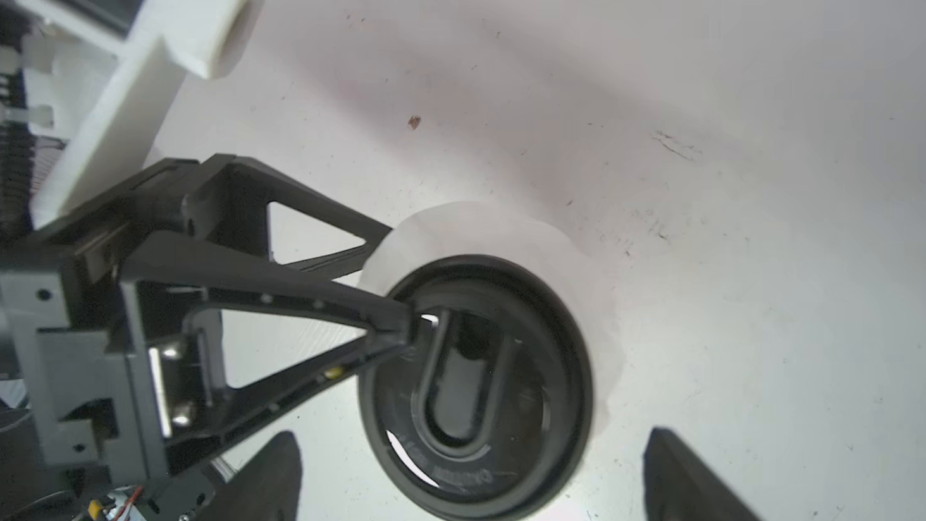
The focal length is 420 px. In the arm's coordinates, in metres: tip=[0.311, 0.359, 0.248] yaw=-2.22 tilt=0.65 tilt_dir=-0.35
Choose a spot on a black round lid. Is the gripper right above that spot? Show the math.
Black round lid: pixel (475, 387)
Going straight down, the gripper lands at: (472, 386)
Gap right in the image ≈ 0.001 m
Gap up in the image ≈ 0.000 m
Image right, in the arm's axes = (cos(yaw), sin(yaw)) = (cos(-2.22), sin(-2.22)) = (-0.605, -0.797)
Image up, in the arm's axes = (-sin(yaw), cos(yaw)) = (0.797, -0.605)
Move = gap right × image right + gap up × image up = 0.001 × (-0.605, -0.797) + 0.000 × (0.797, -0.605) = (-0.001, -0.001) m
New position = tip + move = (0.311, 0.359) + (-0.001, -0.001) = (0.310, 0.358) m
Length of the move = √((-0.001)² + (-0.001)²) = 0.001 m
Lined up (within 0.02 m)? 0.001 < 0.02, so yes
